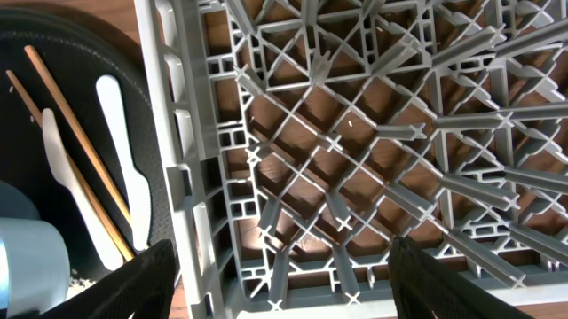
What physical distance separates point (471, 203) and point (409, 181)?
0.06 m

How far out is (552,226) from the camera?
26.6 centimetres

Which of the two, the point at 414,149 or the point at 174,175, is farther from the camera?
the point at 414,149

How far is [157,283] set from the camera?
8.7 cm

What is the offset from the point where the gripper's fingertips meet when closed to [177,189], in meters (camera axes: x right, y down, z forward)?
(-0.070, -0.014, 0.099)

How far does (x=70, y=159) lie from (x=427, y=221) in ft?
1.17

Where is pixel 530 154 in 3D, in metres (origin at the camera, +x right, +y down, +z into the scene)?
(0.214, -0.003, 0.245)

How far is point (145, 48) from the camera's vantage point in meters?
0.18

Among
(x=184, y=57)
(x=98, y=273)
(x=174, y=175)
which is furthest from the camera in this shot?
(x=98, y=273)

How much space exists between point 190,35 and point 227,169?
0.12 metres

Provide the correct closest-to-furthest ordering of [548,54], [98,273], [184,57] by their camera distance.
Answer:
[184,57], [548,54], [98,273]

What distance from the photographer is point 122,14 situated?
27.7 centimetres

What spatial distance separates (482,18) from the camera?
247 mm

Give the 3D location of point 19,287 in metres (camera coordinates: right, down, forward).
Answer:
(-0.205, 0.102, 0.224)

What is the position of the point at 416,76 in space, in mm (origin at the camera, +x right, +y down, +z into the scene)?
(121, -73, 256)

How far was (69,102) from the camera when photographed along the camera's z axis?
0.932 feet

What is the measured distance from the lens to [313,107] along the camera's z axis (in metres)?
0.27

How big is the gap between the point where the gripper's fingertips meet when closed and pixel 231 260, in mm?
204

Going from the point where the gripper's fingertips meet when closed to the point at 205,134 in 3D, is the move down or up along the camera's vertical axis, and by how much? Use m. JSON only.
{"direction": "up", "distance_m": 0.054}

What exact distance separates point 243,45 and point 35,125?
0.23 meters

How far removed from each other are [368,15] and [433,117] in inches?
4.17

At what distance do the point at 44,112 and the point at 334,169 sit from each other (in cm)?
29.1

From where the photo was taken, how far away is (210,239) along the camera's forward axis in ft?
0.74

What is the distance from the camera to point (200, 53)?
24.7 centimetres

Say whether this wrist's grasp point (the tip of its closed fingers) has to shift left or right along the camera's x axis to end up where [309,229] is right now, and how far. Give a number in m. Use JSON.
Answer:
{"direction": "right", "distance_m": 0.026}

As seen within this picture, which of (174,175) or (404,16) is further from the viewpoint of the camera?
(404,16)

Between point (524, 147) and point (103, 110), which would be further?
point (103, 110)
